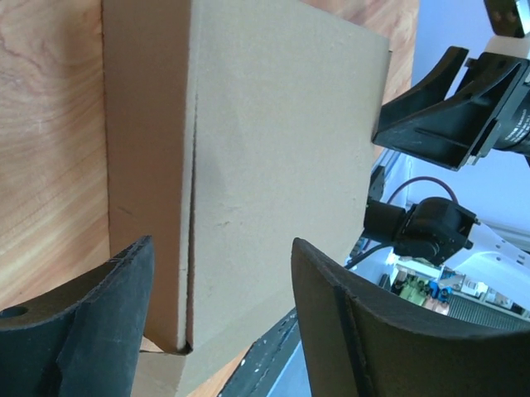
<question>does the gripper's pointing line pass within 0.6 inches of the box located at (243, 80)</question>
<answer>No.</answer>
<question>Estimate depth: the box located at (243, 80). Measure in inches. A rough figure will do. Don't use digits.</question>
<answer>Seven inches.</answer>
